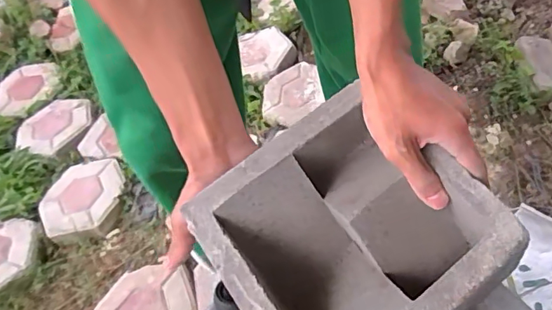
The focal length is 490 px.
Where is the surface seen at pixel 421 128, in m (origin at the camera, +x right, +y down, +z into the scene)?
(0.113, -0.021, 0.362)

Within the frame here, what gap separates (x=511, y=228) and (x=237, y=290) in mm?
206

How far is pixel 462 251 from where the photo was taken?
398 millimetres

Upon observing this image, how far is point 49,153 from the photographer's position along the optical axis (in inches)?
57.28

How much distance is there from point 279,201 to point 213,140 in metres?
0.08

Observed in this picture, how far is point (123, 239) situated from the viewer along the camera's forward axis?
1.26 metres

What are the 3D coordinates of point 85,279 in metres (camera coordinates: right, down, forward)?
(-0.398, 0.268, 1.231)

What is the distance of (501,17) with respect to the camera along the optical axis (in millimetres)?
1339

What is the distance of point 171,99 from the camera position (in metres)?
0.44

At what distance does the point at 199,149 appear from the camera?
1.466 feet

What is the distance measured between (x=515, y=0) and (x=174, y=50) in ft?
4.29

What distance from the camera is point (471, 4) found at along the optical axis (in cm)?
139.9

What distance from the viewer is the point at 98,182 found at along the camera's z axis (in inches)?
53.10

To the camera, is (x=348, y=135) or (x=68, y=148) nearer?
(x=348, y=135)

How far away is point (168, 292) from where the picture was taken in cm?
109.8

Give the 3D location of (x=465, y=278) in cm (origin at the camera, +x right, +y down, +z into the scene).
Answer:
(13.6, 8.8, 33.5)

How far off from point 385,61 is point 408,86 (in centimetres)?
2.7

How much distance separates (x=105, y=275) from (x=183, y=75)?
0.92 m

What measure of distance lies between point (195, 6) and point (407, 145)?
0.696ft
